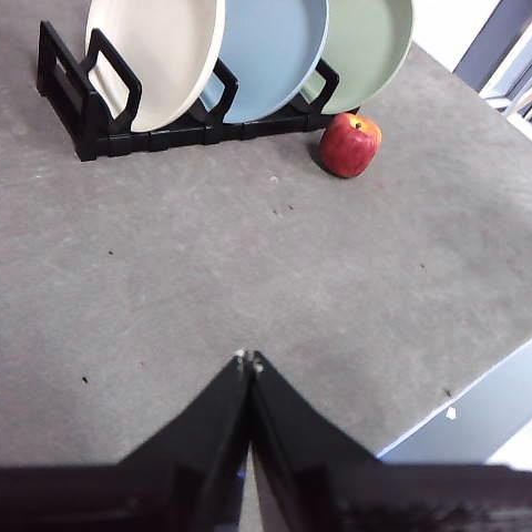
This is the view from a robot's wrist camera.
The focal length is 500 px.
The apple at 349,143 is approximately 6.6 cm in width.
The distance from the camera to the blue plate at 274,38 is 57.7 cm.
The camera is separated from the apple at 349,143 by 59.6 cm.
In the real scene, the blue plate at 274,38 and the apple at 349,143 are separated by 14.7 cm, point to point.
